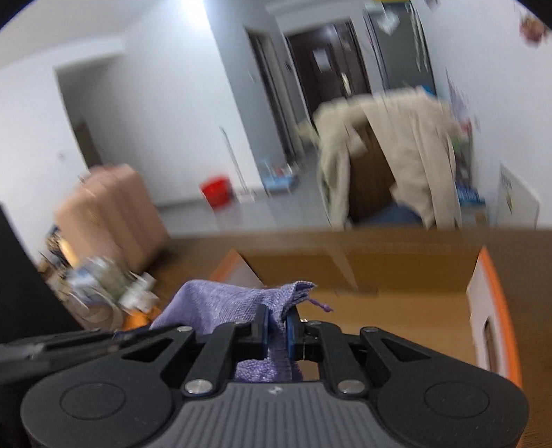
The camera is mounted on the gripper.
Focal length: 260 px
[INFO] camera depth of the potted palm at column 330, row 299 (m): Not visible.
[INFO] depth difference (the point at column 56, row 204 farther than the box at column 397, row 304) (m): 1.55
